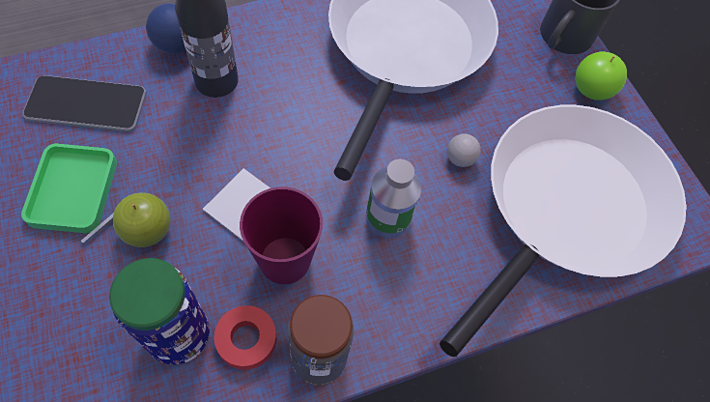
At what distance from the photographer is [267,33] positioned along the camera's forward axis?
0.88 m

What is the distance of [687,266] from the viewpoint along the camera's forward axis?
75.1cm

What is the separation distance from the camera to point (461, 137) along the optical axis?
0.77 m

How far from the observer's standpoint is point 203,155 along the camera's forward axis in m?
0.78

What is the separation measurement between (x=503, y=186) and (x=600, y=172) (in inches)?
5.30

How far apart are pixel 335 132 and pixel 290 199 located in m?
0.18

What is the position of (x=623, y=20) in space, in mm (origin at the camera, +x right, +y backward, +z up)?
(983, -2228, 659)

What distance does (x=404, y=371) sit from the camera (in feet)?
2.19

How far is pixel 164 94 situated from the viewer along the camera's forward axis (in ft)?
2.68

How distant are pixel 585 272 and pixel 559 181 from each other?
14.9 centimetres

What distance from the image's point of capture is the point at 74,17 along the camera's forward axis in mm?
1202

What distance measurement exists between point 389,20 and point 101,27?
2.243 ft

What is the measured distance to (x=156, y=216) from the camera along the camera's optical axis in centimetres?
67.6

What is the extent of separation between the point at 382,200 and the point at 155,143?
32.1cm

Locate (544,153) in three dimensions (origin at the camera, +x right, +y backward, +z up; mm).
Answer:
(253, -809, 64)

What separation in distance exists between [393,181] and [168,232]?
286mm

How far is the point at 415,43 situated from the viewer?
881mm

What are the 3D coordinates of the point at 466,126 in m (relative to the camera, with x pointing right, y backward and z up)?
(0.152, -0.825, 0.102)
